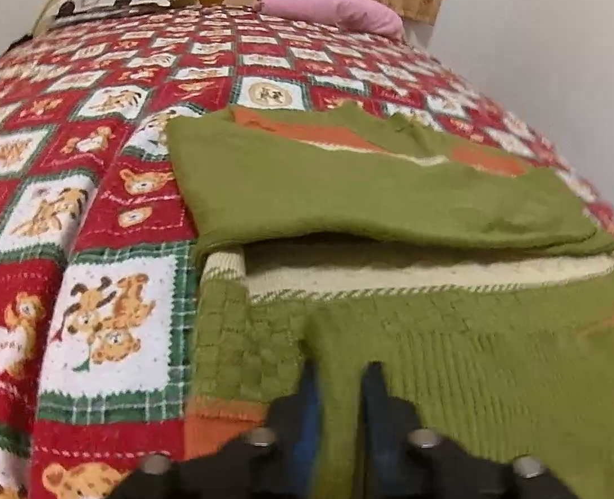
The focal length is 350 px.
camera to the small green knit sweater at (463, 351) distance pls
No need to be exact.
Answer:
around 0.14 metres
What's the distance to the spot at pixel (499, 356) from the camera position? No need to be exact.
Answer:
around 0.14 metres
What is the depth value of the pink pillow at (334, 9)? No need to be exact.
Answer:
around 0.98 metres
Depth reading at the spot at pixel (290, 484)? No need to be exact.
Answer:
around 0.06 metres
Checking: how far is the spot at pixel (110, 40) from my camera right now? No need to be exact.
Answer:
around 0.59 metres
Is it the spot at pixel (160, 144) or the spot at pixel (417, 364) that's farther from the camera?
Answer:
the spot at pixel (160, 144)
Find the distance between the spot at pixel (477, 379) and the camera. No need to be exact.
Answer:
around 0.13 metres
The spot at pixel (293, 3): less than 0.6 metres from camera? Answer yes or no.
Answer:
no
